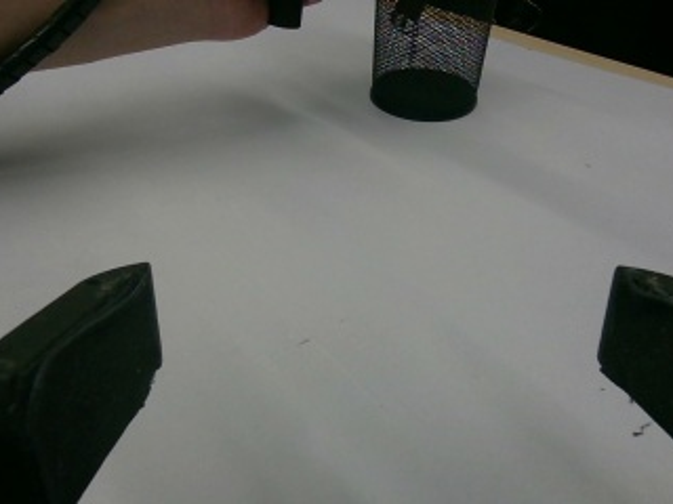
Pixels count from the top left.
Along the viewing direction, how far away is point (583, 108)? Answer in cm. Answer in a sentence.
Its depth is about 34.7cm.

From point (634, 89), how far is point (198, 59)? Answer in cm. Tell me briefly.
Around 37.5cm, point to point.

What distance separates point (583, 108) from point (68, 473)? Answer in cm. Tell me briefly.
Estimated: 39.0cm.

